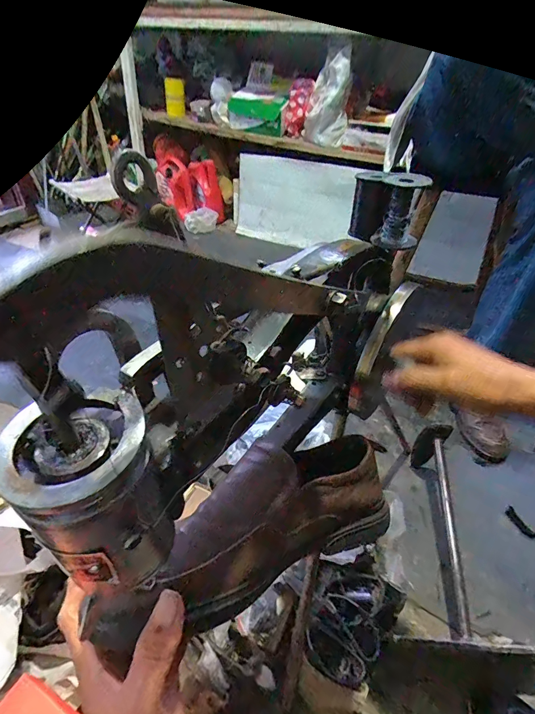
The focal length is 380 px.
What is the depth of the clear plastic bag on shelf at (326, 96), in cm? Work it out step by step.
Opposite edges: (345, 44), (321, 147)
Actual size ≈ 34.0 cm
Size in pixels = √((345 − 321)² + (147 − 44)²) = 106 px
Distance from the camera = focal length × actual size ÷ size in pixels = 380 × 34.0 ÷ 106 = 121.9 cm
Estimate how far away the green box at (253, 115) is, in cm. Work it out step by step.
Opposite edges: (227, 108), (281, 115)
Actual size ≈ 20.2 cm
Size in pixels = √((281 − 227)² + (115 − 108)²) = 54 px
Distance from the camera = focal length × actual size ÷ size in pixels = 380 × 20.2 ÷ 54 = 142.1 cm
